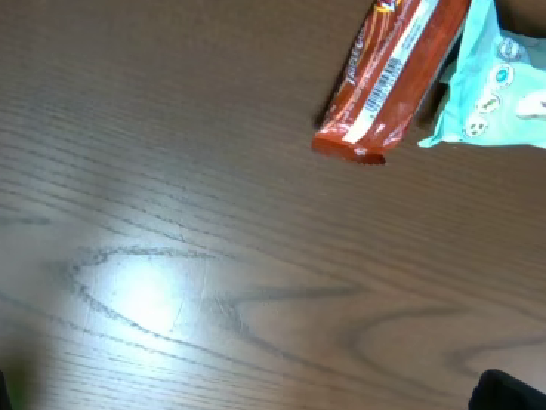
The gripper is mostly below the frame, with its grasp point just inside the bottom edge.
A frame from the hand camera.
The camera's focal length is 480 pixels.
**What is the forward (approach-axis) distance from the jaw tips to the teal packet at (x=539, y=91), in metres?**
~0.195 metres.

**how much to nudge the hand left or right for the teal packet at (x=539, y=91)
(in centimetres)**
Right 16.4 centimetres.

